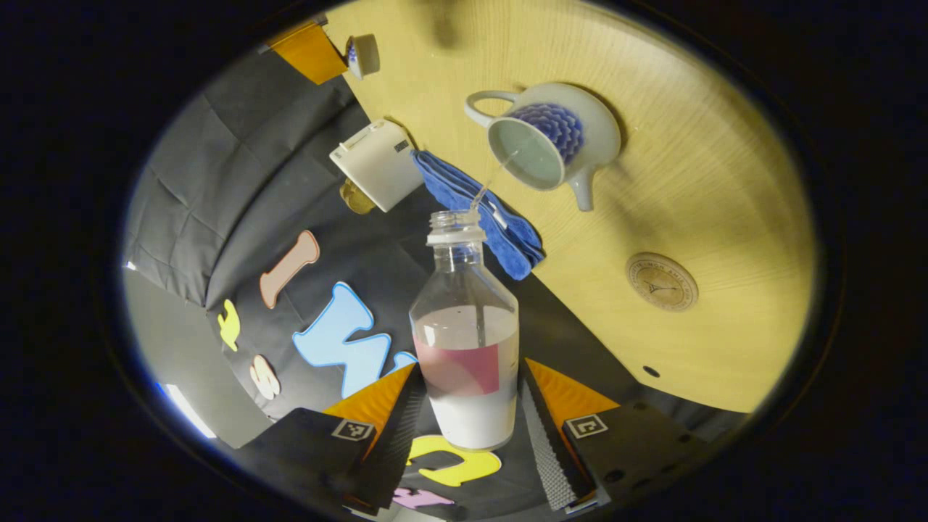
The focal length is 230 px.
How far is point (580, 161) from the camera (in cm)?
9.8
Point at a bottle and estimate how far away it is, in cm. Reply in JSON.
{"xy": [465, 340], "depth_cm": 10.1}
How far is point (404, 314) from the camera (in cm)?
52.5
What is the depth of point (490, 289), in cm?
11.2
